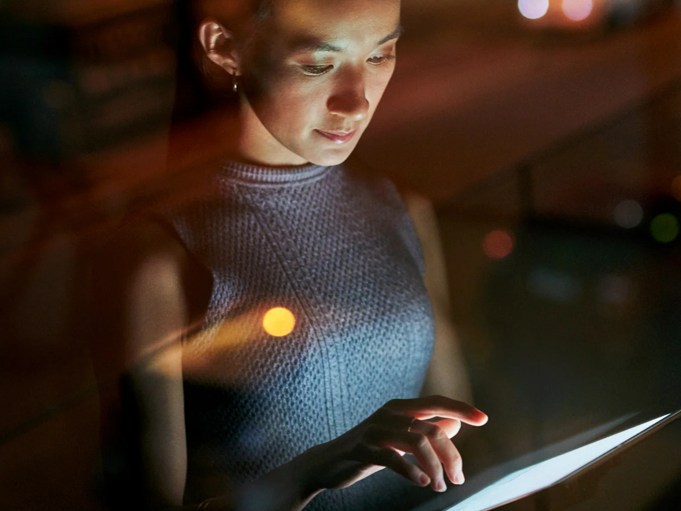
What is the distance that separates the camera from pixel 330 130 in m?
1.09

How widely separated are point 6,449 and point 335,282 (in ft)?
4.39

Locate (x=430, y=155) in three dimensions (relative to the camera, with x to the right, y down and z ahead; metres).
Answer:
(0.59, -0.65, 6.24)

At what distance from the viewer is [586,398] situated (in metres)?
3.10

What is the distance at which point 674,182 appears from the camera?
16.1 feet

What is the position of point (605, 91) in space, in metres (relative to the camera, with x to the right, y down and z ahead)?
(2.09, -1.29, 7.44)

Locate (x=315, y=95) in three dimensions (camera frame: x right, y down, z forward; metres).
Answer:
(-0.03, -0.18, 1.07)

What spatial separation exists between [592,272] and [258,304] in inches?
138

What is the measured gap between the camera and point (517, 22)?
42.1 ft

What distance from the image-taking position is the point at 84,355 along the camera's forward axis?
337 cm

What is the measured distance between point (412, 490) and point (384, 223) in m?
0.36

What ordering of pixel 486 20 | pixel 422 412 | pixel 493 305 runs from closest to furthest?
pixel 422 412 < pixel 493 305 < pixel 486 20

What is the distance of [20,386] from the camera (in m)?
3.32

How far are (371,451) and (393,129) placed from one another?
19.4 ft

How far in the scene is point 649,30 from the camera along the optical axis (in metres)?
7.97

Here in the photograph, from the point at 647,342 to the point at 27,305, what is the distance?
103 inches

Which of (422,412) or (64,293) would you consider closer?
(422,412)

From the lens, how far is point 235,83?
1101 mm

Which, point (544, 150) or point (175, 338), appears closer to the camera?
point (175, 338)

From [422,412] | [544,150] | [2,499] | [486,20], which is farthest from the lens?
[486,20]

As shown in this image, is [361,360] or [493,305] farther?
[493,305]

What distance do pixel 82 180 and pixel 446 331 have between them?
5.46m

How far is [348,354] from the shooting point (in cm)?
116
